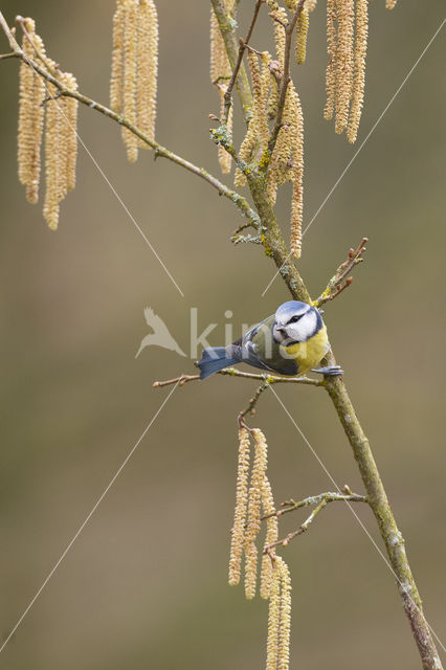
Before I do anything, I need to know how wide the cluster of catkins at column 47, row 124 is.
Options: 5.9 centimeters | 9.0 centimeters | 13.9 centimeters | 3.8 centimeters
3.8 centimeters
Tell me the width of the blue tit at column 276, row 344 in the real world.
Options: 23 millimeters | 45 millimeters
45 millimeters
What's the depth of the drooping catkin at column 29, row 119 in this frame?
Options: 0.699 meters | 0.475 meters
0.699 meters
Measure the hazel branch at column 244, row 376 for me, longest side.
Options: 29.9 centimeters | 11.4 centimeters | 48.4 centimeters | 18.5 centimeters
11.4 centimeters
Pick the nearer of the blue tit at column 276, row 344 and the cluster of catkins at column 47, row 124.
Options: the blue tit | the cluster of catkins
the cluster of catkins
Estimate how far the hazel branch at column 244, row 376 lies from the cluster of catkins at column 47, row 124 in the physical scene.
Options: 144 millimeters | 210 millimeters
210 millimeters
